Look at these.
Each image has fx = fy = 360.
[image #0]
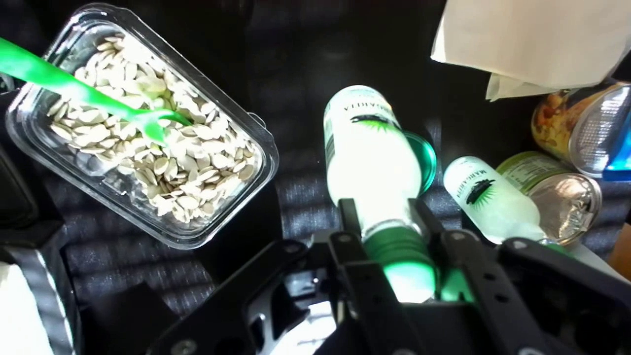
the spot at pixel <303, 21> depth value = 13.0 inches.
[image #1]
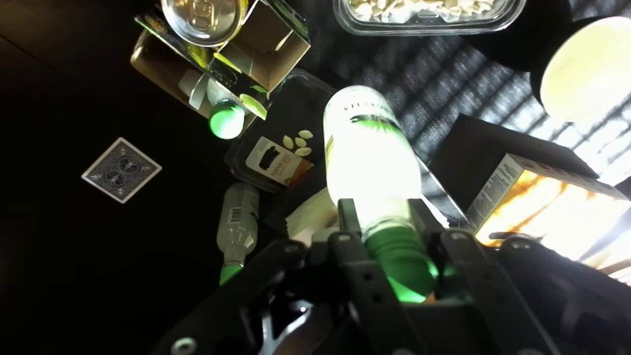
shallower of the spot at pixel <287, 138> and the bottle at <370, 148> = The bottle at <370, 148>.
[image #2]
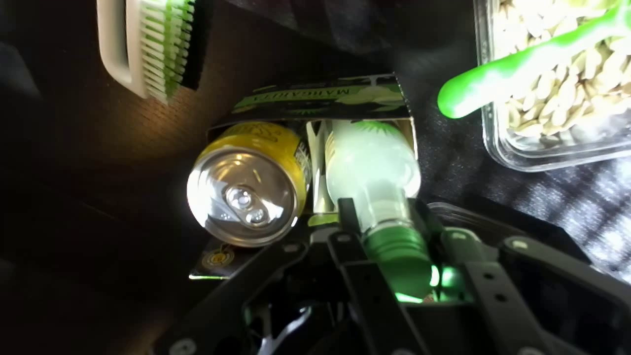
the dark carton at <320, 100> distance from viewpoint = 8.4 inches.
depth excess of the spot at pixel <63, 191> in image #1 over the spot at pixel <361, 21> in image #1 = 5.9 inches.
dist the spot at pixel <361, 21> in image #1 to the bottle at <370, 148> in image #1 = 9.1 inches.
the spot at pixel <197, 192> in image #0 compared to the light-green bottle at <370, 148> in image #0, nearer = The light-green bottle at <370, 148> in image #0.
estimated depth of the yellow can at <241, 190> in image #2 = 6.7 inches.
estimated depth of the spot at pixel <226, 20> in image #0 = 12.8 inches.
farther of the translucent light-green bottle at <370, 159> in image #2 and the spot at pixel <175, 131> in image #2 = The spot at pixel <175, 131> in image #2.
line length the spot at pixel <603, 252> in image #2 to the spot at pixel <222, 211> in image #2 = 14.0 inches.
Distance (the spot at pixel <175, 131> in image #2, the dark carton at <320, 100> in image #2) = 7.0 inches.
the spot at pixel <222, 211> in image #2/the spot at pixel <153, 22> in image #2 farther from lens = The spot at pixel <153, 22> in image #2.
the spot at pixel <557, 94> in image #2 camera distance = 9.2 inches.
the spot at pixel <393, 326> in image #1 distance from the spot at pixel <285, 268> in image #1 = 1.6 inches.
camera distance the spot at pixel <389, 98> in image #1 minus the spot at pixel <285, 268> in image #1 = 14.1 inches.
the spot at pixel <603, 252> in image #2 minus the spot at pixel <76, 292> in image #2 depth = -4.4 inches.
